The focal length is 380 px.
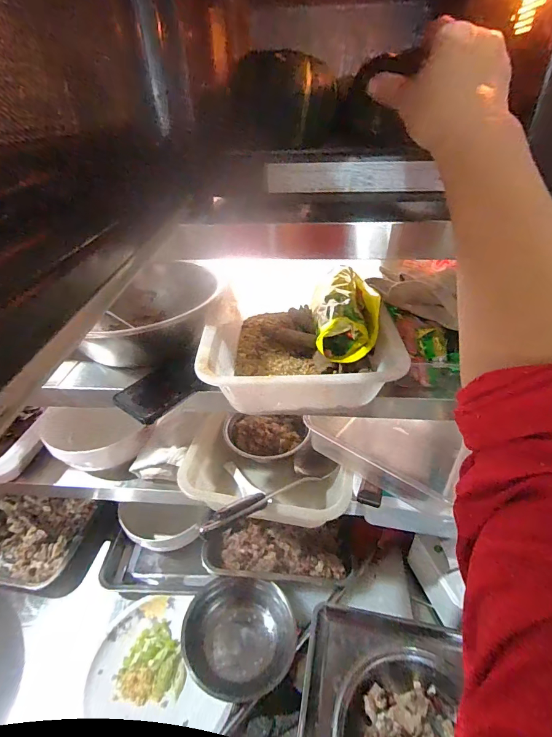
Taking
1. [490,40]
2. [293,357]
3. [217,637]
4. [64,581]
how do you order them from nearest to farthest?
[490,40], [293,357], [217,637], [64,581]

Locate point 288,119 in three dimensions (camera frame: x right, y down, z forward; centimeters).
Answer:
(1.2, -24.3, 37.4)

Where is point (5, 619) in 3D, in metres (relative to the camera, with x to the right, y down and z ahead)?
(-0.487, 0.453, 0.689)

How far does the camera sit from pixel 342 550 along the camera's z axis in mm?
730

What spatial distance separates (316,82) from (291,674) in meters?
0.787

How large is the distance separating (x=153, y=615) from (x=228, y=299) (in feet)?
1.908

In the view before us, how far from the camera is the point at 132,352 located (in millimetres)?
593

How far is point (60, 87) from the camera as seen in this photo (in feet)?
0.583

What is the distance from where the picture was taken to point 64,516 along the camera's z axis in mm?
850

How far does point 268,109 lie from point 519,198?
0.812 feet

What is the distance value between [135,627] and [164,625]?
0.162 ft

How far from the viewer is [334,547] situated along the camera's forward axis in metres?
0.733

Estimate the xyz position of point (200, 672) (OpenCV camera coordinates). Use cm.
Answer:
(-11.7, 46.8, 58.9)

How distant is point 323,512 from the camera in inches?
21.41

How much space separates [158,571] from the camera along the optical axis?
0.778m

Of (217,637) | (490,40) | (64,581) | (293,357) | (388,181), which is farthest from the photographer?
(64,581)

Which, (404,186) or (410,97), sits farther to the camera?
(404,186)

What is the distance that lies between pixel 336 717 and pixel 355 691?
49mm

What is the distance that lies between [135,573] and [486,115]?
2.933 feet

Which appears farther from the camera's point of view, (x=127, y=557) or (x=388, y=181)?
(x=127, y=557)

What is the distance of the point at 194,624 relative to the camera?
619 millimetres

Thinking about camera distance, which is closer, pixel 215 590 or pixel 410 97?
pixel 410 97

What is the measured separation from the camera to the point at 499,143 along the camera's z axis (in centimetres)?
26.2
